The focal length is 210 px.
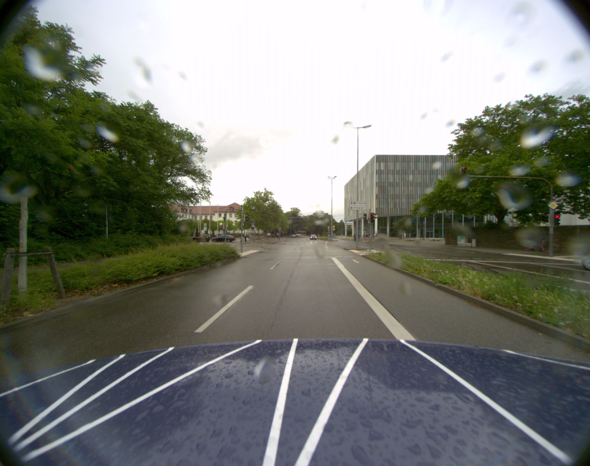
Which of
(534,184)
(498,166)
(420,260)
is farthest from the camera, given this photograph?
(498,166)

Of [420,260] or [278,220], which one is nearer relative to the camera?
[420,260]

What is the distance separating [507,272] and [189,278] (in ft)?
44.8

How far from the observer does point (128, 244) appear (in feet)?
42.5

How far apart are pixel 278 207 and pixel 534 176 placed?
140ft

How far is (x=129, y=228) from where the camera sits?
14.2 metres

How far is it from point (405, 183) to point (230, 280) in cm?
7485

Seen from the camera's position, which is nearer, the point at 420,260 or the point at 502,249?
the point at 420,260

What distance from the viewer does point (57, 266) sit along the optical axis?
29.7 feet

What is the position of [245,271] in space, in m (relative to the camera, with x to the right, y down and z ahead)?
(-2.29, 1.63, 9.29)

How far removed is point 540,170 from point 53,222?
31594 mm

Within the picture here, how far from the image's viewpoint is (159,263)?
7.36 meters

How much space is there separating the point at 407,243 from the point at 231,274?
3682 cm

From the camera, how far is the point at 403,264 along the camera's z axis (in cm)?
933

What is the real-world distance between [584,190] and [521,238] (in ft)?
26.3

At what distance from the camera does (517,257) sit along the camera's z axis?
16.6m

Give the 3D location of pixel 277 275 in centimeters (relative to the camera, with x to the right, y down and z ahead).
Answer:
(-75, 162, 831)

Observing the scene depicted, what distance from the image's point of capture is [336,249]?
22.1 m

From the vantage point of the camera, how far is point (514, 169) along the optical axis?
55.9ft

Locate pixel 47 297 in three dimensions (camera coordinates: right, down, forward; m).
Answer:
(-5.52, 1.37, 4.61)

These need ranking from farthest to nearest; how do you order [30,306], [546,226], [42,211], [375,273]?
[546,226] > [42,211] > [375,273] > [30,306]

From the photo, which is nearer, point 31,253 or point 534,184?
point 31,253

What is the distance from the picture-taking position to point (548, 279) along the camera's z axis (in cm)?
446
